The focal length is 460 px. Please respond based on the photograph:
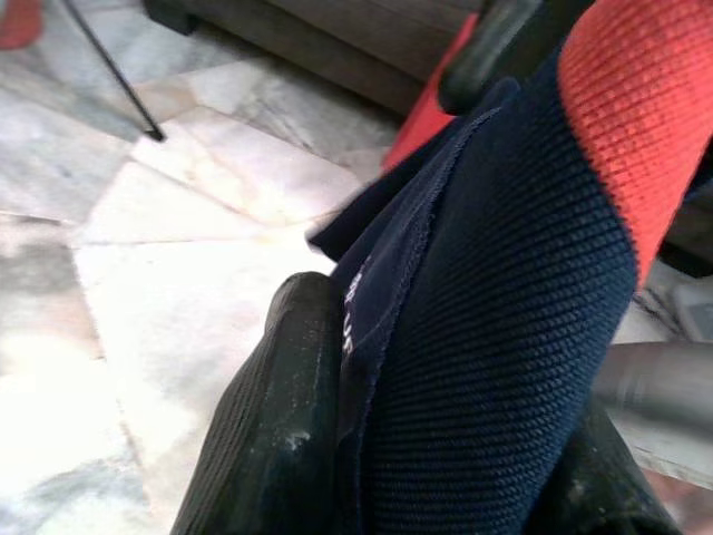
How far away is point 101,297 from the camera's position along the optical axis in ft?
2.59

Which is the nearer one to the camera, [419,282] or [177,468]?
[419,282]

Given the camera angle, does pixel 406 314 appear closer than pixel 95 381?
Yes

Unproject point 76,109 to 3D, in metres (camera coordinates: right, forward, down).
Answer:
(-0.626, 0.970, -0.339)

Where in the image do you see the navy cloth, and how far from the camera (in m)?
[490,336], 0.055 m

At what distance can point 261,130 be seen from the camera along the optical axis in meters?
1.09

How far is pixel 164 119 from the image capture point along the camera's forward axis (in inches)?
40.36

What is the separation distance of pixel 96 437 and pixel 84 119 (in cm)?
67.5

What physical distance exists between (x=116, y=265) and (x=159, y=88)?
19.43 inches

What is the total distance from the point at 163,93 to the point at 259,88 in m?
0.24

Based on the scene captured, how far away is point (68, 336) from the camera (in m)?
0.74

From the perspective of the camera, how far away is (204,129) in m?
1.04

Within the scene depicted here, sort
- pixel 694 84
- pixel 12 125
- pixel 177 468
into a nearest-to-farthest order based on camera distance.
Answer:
1. pixel 694 84
2. pixel 177 468
3. pixel 12 125

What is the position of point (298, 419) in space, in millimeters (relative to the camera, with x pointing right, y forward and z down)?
(-8, 56, 19)

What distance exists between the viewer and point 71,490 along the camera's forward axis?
0.64 meters

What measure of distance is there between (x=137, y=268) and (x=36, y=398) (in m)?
0.26

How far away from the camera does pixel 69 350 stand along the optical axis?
0.73 m

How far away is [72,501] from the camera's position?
637mm
